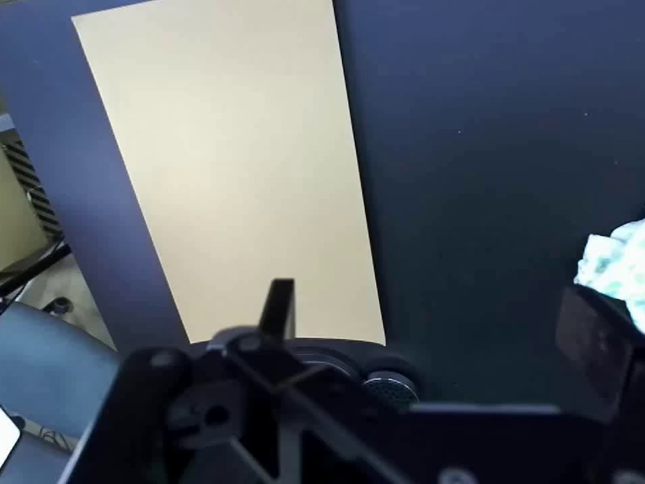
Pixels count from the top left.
Question: In this picture, how far from the camera is the tan sheet at (234, 169)?
1: 40.4 centimeters
2: 17.9 centimeters
3: 60.7 centimeters
4: 26.9 centimeters
Answer: 3

Question: Checking: how far is the surface at (117, 179) from my camera right now?
1: 117.4 centimeters
2: 21.1 centimeters
3: 37.3 centimeters
4: 66.2 centimeters
Answer: 4

Question: need distance the surface at (605, 127) to the tan sheet at (234, 169)
1: 66.6 centimeters
2: 24.9 centimeters
3: 40.8 centimeters
4: 15.2 centimeters
Answer: 3

